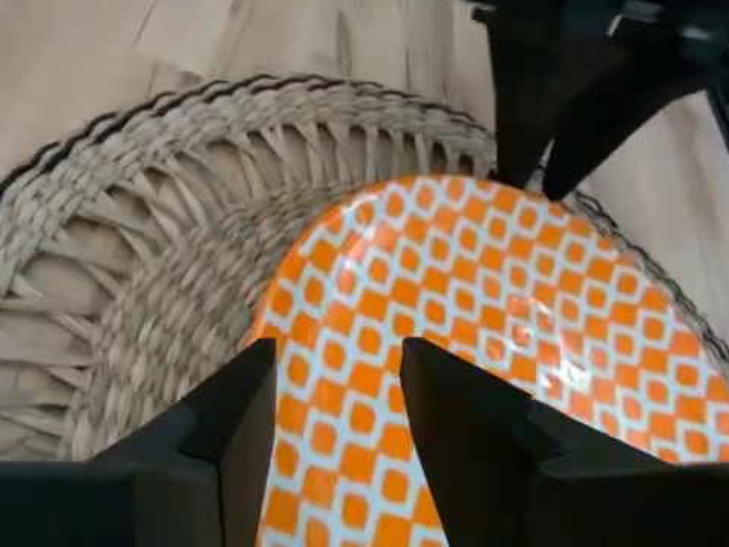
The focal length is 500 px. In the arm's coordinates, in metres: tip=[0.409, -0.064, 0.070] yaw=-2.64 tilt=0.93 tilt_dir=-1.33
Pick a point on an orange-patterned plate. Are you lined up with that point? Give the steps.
Orange-patterned plate: at (455, 262)
Spot straight below the gripper: (259, 434)
Error right in the picture ≈ 0.079 m
Error up in the picture ≈ 0.073 m
Picture right, in the arm's axes = (cos(yaw), sin(yaw)) = (cos(-2.64), sin(-2.64)) = (-0.877, -0.481)
Picture up, in the arm's axes = (-sin(yaw), cos(yaw)) = (0.481, -0.877)
Move = error right × picture right + error up × picture up = 0.079 × (-0.877, -0.481) + 0.073 × (0.481, -0.877) = (-0.034, -0.102) m
Goal = tip + move = (0.409, -0.064) + (-0.034, -0.102) = (0.375, -0.166) m
Distance to move = √((-0.034)² + (-0.102)²) = 0.108 m
Lined up (within 0.02 m)? 0.108 ≥ 0.02, so no
